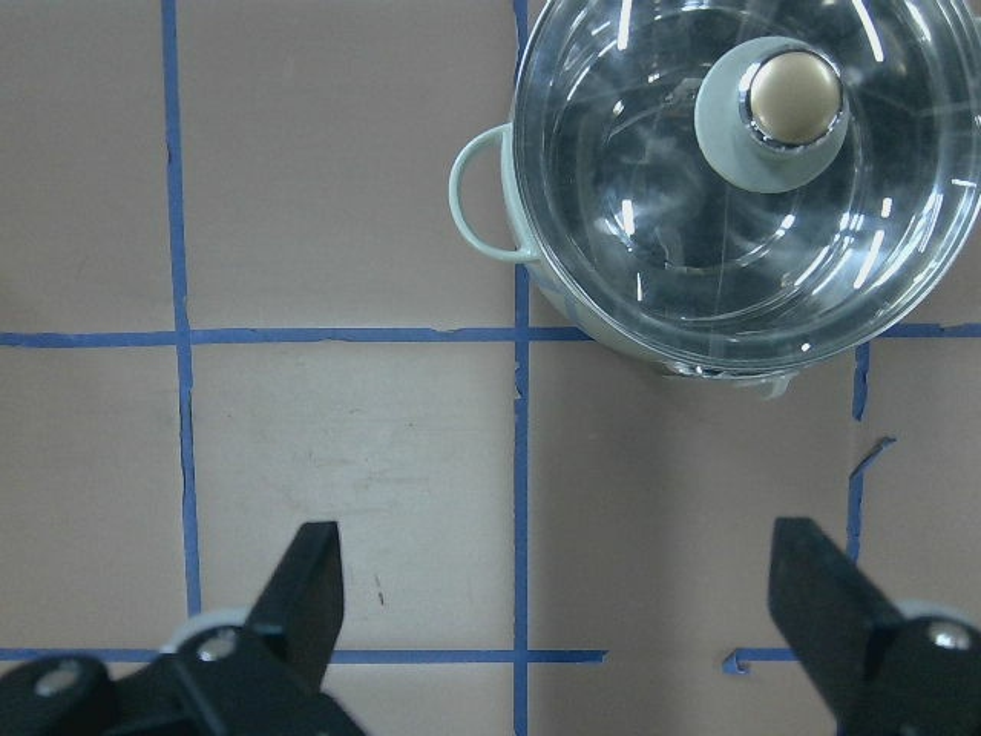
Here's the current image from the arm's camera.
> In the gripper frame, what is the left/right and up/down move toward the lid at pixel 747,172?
right by 0.093 metres, up by 0.089 metres
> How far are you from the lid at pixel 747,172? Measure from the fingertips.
0.226 metres
